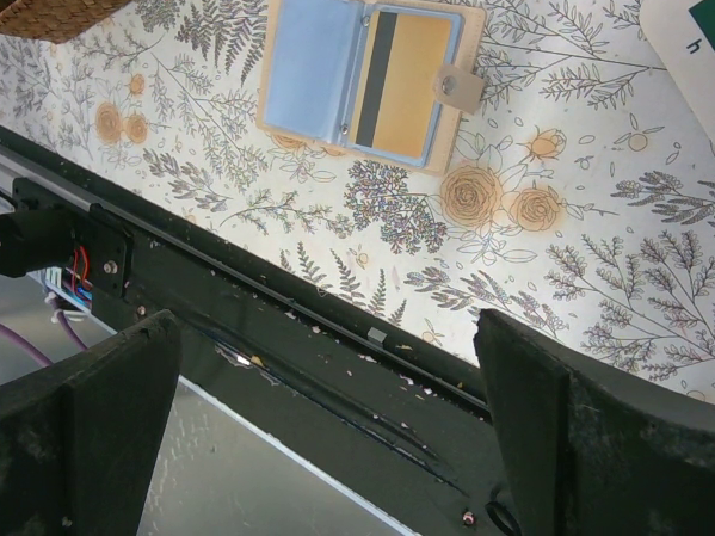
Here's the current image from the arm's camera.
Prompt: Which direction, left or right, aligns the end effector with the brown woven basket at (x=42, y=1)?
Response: Left.

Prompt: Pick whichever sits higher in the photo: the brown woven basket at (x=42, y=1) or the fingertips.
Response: The brown woven basket at (x=42, y=1).

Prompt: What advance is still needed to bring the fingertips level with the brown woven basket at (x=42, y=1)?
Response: 33.5 cm.

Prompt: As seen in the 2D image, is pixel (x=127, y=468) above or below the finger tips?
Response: Below.

